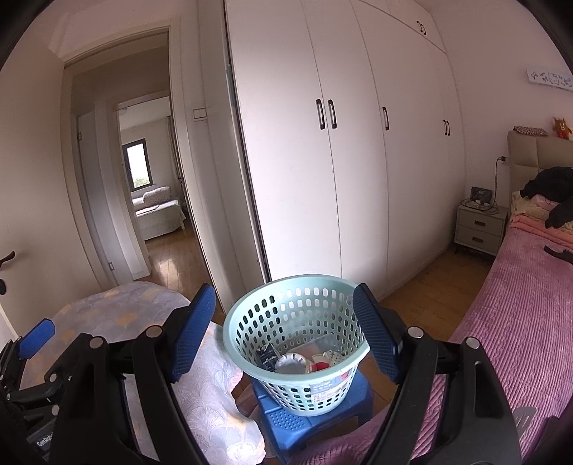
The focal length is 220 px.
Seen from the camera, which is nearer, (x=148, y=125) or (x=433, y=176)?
(x=433, y=176)

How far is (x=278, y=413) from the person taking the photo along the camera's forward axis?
0.380 m

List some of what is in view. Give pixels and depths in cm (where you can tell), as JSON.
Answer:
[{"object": "laundry-style basket", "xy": [297, 339], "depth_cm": 50.9}, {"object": "collected trash", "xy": [304, 361], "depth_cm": 27.9}, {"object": "pink bed", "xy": [519, 315]}, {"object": "small blue stool", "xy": [327, 422]}]

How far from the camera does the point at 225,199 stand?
1187 millimetres

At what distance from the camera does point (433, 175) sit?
123.5 cm

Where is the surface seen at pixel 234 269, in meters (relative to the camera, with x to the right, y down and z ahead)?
(-0.333, 0.240, 1.388)

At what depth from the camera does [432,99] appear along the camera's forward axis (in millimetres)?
1092

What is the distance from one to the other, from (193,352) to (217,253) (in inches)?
50.65

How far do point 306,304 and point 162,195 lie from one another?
456.2 cm

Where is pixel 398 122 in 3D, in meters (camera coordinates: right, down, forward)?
(0.610, -0.591, 0.971)

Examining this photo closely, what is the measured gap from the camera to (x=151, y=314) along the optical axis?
0.360m

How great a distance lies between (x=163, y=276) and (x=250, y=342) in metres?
2.178

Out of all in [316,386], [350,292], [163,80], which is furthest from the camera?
[163,80]

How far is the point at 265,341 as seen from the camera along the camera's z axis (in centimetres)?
45.8

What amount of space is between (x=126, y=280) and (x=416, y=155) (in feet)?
9.804

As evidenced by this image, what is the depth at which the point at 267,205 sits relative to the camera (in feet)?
2.434

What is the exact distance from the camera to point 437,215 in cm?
137.3

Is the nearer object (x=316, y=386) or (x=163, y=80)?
(x=316, y=386)
